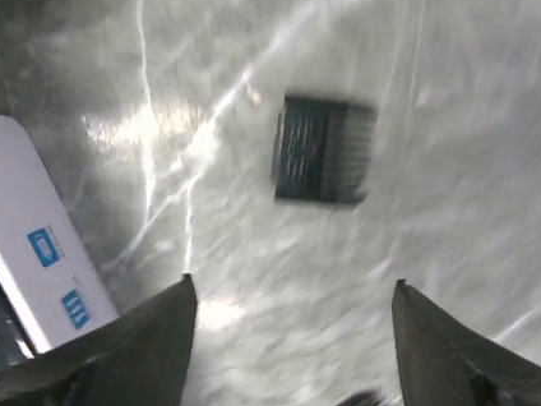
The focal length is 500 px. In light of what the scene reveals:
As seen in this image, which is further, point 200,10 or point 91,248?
point 91,248

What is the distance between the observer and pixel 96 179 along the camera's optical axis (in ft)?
0.808

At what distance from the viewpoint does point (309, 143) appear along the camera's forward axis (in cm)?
22.9

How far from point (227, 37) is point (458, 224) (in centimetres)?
13.8

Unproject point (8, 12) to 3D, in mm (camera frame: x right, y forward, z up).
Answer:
(-115, 235, 84)

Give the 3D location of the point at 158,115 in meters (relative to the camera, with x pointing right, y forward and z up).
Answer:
(-0.051, 0.238, 0.040)

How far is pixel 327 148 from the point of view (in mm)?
228

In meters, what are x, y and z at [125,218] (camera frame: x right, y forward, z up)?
(-0.070, 0.249, -0.008)

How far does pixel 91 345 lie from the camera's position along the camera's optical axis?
0.097m

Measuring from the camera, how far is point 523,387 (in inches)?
2.73

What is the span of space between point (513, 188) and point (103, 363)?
0.680ft

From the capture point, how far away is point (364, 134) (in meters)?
0.232

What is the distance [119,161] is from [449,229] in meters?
0.161

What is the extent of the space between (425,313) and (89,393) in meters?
0.072

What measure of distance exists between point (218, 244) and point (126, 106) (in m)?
0.077

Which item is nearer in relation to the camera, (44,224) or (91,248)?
(44,224)

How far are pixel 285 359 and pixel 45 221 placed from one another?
13.2cm

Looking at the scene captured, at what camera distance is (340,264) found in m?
0.245

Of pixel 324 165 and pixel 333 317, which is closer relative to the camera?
pixel 324 165

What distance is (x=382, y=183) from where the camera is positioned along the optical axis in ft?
0.775

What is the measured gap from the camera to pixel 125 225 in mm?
249
